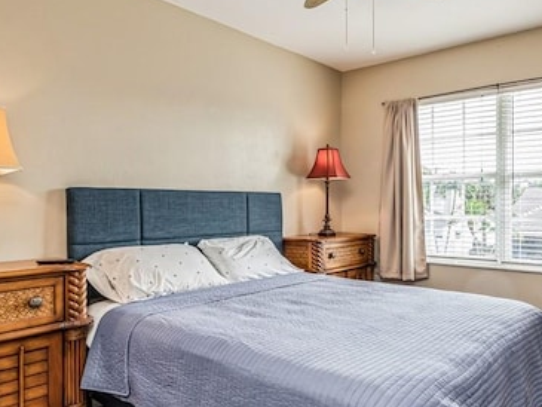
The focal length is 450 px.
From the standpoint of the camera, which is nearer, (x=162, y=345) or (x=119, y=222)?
(x=162, y=345)

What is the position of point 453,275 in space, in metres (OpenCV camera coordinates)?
(1.63, 0.64, 3.83)

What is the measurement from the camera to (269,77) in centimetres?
403

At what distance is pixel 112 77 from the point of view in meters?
3.06

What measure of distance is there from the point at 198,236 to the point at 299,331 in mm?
1676

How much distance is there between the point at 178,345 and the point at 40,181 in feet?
4.67

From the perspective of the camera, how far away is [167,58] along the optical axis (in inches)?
131

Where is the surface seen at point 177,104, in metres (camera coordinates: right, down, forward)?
(-0.65, -0.71, 3.39)

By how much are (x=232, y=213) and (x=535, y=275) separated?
8.04ft

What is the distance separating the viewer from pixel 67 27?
113 inches

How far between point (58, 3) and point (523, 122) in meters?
3.35

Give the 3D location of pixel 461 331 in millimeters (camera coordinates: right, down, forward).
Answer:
(771, 521, 1734)

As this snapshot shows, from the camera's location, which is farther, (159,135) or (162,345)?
(159,135)

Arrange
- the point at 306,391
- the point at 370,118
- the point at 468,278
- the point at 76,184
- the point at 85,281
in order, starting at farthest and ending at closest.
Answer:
the point at 370,118 → the point at 468,278 → the point at 76,184 → the point at 85,281 → the point at 306,391

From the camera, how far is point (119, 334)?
7.37ft

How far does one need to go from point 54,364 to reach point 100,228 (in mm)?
824

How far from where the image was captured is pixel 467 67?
3761mm

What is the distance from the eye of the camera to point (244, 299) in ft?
8.06

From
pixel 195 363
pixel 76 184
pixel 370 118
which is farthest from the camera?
pixel 370 118

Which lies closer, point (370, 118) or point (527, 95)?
point (527, 95)

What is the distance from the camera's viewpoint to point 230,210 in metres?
3.60

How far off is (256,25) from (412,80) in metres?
1.56

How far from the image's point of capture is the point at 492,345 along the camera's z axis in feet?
5.43
